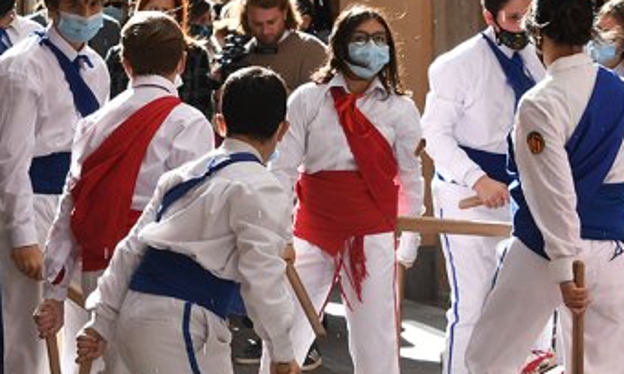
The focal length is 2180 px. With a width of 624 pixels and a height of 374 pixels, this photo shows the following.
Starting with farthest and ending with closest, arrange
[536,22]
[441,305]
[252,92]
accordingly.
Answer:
[441,305] → [536,22] → [252,92]

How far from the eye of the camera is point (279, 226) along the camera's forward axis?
550 cm

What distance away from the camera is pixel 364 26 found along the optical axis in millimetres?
7670

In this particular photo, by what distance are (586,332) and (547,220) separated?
1.49 feet

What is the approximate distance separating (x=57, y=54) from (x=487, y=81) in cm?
186

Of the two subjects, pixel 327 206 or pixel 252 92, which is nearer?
pixel 252 92

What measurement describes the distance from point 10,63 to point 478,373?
1.86 m

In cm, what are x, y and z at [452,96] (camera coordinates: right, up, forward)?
(53, 35, 837)

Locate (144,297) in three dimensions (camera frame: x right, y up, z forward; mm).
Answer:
(-434, -287, 5629)

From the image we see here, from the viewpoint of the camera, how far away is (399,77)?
25.7ft

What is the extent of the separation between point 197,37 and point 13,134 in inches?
185

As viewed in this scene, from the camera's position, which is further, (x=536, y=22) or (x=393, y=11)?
(x=393, y=11)

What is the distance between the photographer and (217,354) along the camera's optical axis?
222 inches

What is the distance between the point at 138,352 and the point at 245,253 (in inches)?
16.3

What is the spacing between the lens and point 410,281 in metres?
12.9

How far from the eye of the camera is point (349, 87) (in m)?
7.77

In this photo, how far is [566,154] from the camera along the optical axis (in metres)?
6.56

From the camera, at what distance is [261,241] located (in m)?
5.45

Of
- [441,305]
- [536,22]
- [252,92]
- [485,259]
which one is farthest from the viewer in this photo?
[441,305]

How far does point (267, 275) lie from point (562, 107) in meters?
1.51

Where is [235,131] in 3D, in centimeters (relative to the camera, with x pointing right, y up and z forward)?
(-20, 15, 566)

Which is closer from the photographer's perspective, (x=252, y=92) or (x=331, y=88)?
(x=252, y=92)

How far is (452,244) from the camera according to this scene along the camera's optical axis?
8.33 m
